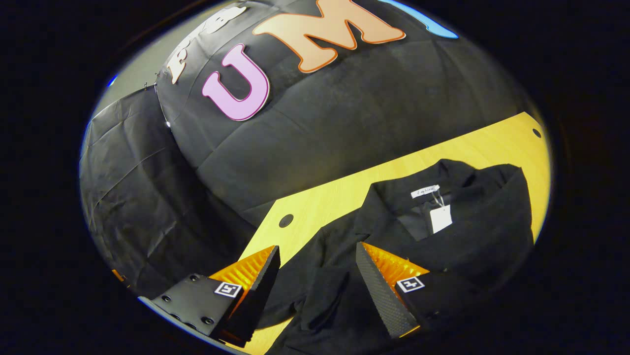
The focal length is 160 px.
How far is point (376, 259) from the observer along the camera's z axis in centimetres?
10.9

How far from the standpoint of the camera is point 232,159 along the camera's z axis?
2.031 feet

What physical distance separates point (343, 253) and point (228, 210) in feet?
2.774

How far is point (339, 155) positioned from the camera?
481 millimetres

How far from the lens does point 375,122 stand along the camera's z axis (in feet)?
1.239

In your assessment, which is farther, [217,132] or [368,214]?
[217,132]

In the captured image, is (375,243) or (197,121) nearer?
(375,243)

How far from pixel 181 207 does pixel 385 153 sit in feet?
3.215

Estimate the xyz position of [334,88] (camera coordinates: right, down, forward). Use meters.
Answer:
(0.062, -0.312, 0.345)

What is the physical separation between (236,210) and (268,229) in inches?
19.41

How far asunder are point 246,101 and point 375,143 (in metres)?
0.437

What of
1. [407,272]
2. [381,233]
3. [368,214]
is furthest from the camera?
[368,214]

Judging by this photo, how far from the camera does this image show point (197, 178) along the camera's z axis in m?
0.799

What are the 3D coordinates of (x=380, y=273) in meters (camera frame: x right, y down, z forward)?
(0.047, 0.061, 0.089)

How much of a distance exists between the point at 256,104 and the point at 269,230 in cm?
45.4

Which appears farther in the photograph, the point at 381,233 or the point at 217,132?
the point at 217,132

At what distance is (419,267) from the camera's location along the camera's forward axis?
85 mm

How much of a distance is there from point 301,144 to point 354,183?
8.50 inches

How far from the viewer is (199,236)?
0.700 metres

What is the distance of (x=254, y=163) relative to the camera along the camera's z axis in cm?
59.8

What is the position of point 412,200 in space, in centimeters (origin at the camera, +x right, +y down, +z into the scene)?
(18.3, 1.4, 25.4)

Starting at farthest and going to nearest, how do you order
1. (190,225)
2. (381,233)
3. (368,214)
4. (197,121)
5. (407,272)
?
(190,225) > (197,121) > (368,214) > (381,233) > (407,272)

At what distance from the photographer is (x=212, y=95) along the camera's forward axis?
428 millimetres
